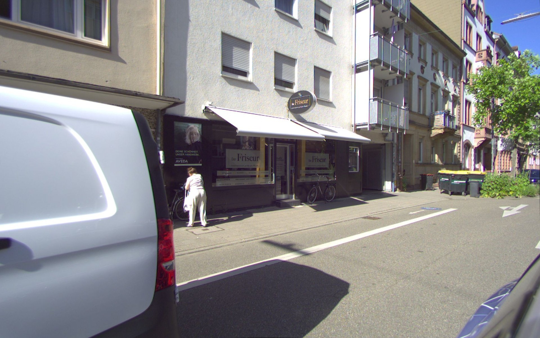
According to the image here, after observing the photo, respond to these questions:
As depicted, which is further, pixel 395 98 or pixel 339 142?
pixel 395 98

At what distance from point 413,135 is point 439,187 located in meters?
4.28

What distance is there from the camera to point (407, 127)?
1424 cm

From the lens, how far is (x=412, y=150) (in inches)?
712

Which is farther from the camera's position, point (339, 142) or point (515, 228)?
point (339, 142)

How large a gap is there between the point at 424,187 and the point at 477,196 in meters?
3.43

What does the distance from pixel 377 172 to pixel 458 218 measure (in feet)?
28.1

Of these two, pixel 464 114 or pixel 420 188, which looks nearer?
pixel 420 188

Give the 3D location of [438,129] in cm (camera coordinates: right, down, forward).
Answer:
(1187, -238, 1920)

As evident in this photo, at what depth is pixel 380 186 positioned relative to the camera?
54.4 feet

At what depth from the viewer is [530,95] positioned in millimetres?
14490

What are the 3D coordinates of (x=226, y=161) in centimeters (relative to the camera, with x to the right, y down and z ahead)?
(-126, -14, 883)

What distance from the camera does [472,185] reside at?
15.8m

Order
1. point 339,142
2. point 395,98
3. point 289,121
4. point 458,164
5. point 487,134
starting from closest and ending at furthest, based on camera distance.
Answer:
point 289,121
point 339,142
point 395,98
point 458,164
point 487,134

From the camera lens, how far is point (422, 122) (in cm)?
1859

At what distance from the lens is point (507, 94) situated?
15.6m

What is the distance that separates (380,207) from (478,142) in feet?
76.7

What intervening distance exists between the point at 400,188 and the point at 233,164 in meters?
11.7

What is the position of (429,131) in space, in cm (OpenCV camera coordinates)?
(1139, -232, 1953)

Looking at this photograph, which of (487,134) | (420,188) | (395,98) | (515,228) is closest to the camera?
(515,228)

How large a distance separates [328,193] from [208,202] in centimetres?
539

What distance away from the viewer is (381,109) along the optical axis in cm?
1255

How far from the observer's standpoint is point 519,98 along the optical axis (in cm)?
1496
